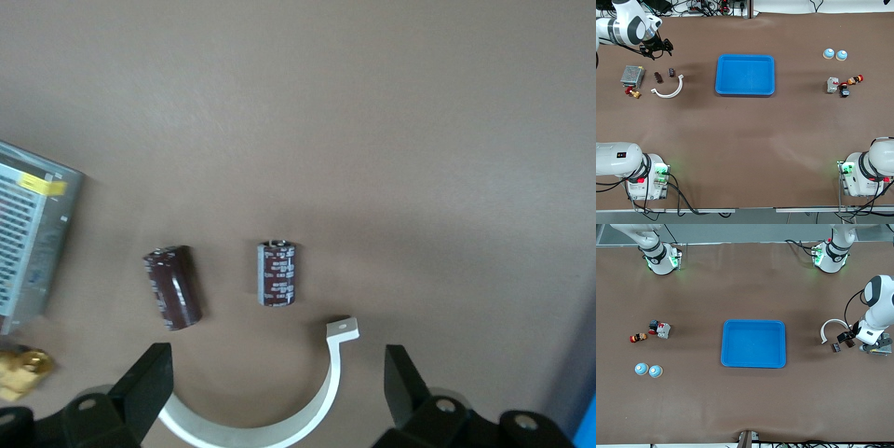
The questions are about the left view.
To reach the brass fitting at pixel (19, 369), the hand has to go left.
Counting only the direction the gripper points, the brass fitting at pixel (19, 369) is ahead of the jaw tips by 4.8 inches.
